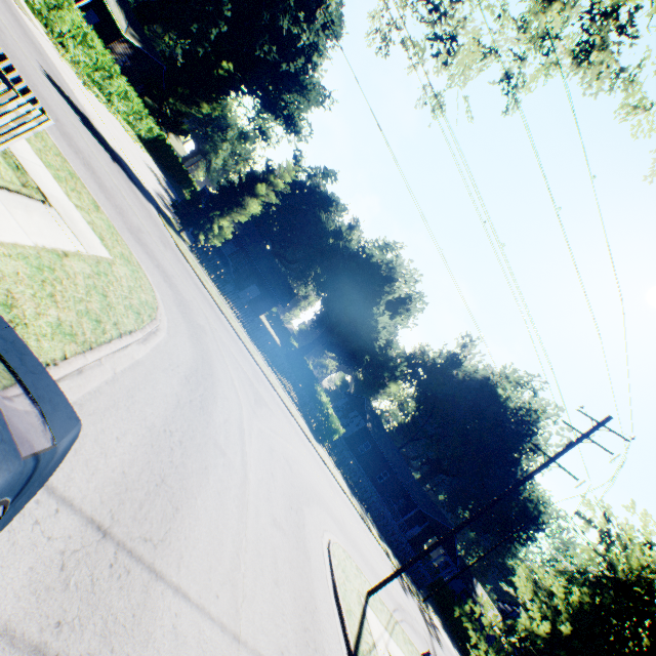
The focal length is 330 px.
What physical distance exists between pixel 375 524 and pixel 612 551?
77.6ft

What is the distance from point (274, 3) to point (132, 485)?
5008 cm

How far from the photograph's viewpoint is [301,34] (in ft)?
131

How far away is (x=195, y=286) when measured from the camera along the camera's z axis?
16609 millimetres

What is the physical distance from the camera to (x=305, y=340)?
77562 millimetres

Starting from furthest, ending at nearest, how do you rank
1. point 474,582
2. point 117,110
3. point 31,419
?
point 474,582, point 117,110, point 31,419

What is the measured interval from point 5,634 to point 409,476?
166 ft

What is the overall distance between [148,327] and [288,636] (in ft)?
22.5

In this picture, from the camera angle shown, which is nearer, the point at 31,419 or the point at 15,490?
the point at 15,490

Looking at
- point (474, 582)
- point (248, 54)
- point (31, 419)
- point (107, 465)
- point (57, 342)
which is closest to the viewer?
point (31, 419)

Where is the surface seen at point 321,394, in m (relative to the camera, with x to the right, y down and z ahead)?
(-0.65, 6.47, 32.09)

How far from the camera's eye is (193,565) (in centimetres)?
466

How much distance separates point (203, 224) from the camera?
21.5m

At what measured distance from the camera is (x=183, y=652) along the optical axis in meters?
3.71

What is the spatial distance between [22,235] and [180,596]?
19.4 feet

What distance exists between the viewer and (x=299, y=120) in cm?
4925

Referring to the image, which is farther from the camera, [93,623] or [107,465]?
[107,465]

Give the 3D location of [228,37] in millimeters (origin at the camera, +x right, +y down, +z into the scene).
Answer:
(-12492, -36323, 41000)

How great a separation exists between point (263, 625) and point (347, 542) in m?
10.7

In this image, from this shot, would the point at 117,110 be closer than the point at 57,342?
No

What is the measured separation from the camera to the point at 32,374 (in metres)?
2.43

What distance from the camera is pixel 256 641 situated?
498 centimetres

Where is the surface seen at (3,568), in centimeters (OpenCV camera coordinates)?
(-261, 194, 264)
